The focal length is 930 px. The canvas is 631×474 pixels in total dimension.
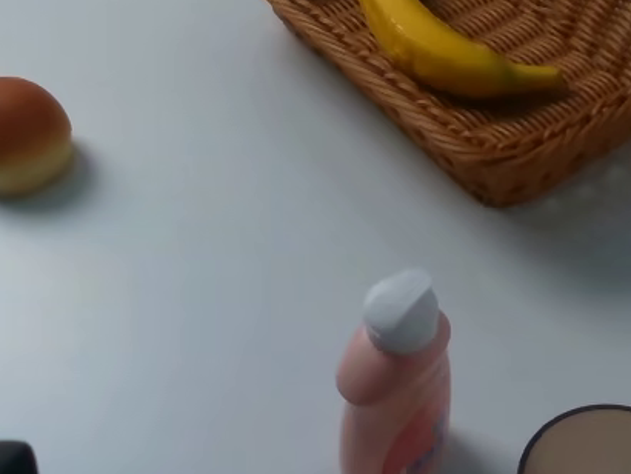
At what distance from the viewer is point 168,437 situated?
1.378 feet

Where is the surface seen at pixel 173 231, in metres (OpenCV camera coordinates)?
(-0.074, -0.003, 0.496)

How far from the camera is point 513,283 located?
0.465m

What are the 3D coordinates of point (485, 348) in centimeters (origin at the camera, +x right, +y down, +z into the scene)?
(8.0, 5.3, 44.0)

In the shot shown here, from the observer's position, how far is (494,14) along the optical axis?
2.011ft

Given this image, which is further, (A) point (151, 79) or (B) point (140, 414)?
(A) point (151, 79)

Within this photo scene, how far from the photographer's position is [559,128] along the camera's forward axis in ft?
1.459

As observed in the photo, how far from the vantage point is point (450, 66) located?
516mm

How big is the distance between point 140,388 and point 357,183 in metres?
0.161

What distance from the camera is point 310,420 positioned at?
0.421 meters

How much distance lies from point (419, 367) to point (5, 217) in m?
0.292

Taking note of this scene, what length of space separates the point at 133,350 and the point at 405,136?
197 millimetres

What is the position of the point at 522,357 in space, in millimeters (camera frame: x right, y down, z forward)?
(97, 57, 436)

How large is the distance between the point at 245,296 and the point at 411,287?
0.659 feet

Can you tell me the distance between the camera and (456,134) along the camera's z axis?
0.449m

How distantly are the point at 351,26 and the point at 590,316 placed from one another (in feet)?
0.843

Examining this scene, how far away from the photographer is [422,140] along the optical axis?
526 mm

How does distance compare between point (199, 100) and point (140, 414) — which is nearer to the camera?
point (140, 414)

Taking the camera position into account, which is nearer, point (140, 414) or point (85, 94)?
point (140, 414)

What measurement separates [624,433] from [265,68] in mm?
362

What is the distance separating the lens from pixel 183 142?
53.8cm
